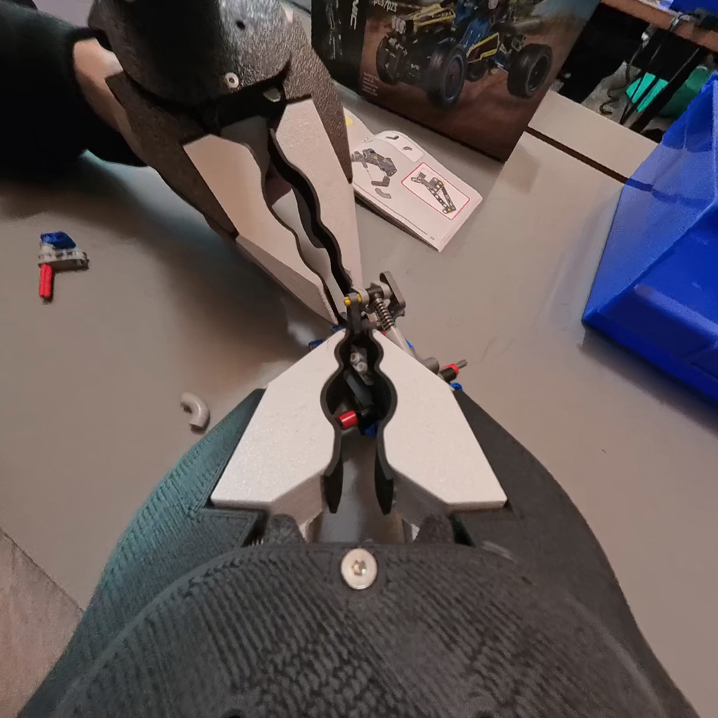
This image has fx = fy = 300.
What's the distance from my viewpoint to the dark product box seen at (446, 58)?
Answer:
~0.293 m
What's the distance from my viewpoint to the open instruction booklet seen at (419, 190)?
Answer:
~0.281 m
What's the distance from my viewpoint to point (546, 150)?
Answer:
~0.375 m
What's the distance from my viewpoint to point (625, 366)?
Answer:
~0.233 m
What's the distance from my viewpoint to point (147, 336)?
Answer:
~0.176 m
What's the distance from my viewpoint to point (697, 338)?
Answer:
~0.193 m
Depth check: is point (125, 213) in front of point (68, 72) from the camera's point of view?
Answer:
nope
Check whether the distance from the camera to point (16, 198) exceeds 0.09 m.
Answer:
yep
